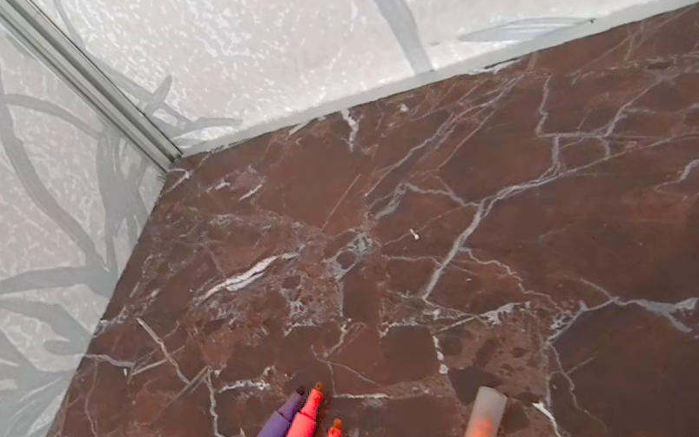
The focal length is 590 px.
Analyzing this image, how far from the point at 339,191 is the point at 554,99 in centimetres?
18.1

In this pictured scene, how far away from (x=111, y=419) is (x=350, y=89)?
401 millimetres

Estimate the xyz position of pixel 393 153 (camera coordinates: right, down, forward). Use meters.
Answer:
(0.033, -0.052, 0.542)

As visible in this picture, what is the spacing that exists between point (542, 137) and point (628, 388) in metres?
0.18

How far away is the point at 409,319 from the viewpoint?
430 millimetres

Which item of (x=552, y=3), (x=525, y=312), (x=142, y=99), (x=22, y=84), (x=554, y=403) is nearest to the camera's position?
(x=554, y=403)

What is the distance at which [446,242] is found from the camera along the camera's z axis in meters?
0.46

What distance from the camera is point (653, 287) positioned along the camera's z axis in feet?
1.19

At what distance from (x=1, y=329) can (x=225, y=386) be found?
1.071 ft

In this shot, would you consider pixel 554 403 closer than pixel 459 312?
Yes

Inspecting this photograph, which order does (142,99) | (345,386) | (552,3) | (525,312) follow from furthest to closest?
(142,99)
(552,3)
(345,386)
(525,312)

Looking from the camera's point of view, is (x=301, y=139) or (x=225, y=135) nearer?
(x=301, y=139)

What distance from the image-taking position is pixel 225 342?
1.692 ft

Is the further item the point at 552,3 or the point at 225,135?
the point at 225,135

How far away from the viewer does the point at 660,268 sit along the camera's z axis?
1.207ft

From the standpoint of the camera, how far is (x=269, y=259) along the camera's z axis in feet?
1.80

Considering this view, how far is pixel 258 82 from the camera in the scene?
0.68 meters

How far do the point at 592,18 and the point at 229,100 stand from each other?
0.38 meters

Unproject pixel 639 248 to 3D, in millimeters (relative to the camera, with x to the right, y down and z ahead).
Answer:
(158, 18, 381)

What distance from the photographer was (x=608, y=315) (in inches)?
14.39

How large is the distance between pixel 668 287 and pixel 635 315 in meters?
0.02

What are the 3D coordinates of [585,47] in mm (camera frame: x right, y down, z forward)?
(165, -116, 495)

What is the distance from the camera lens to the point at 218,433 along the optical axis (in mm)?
458
